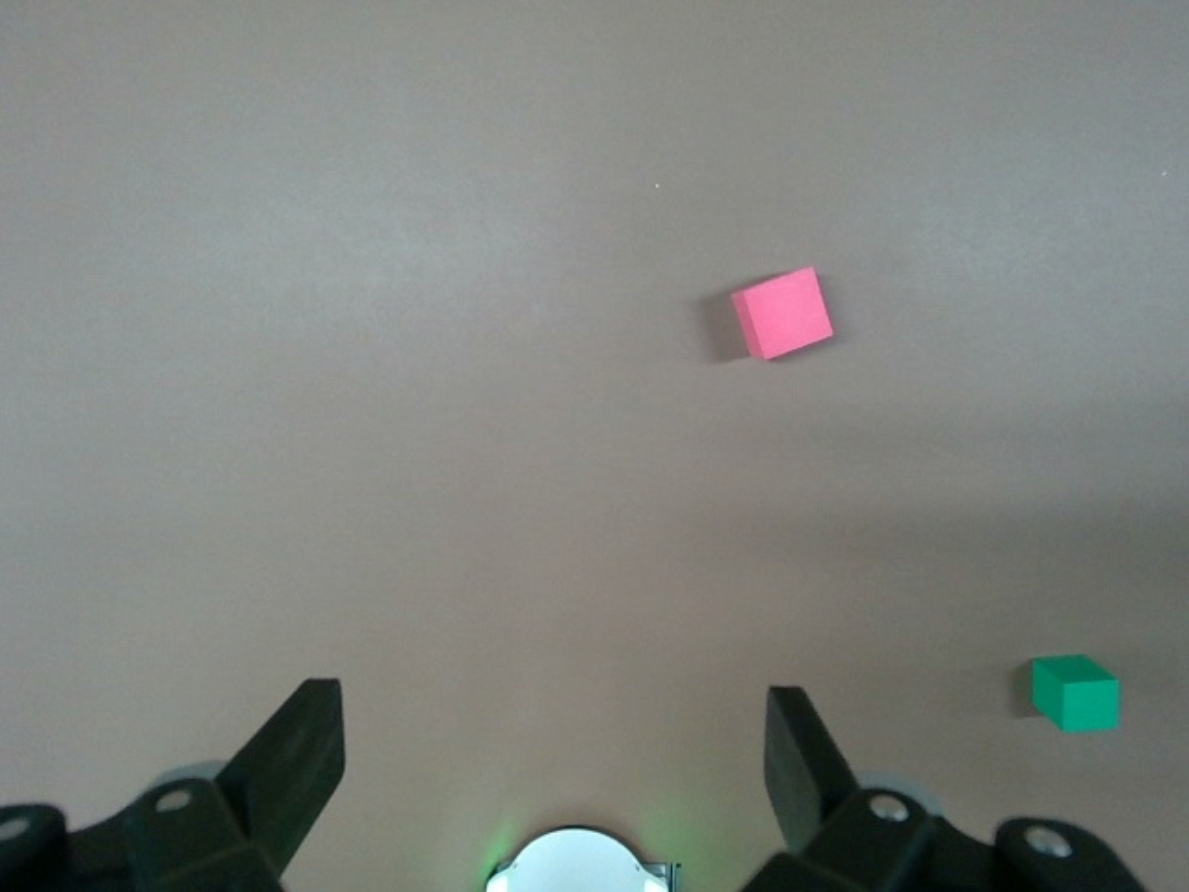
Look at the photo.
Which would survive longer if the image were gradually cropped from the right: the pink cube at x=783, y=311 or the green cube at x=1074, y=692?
The pink cube.
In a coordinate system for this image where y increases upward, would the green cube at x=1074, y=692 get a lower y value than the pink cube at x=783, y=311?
Yes.
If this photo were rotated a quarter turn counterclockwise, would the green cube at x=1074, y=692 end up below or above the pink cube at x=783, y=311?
Above.
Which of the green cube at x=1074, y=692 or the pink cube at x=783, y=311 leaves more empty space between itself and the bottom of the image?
The pink cube.
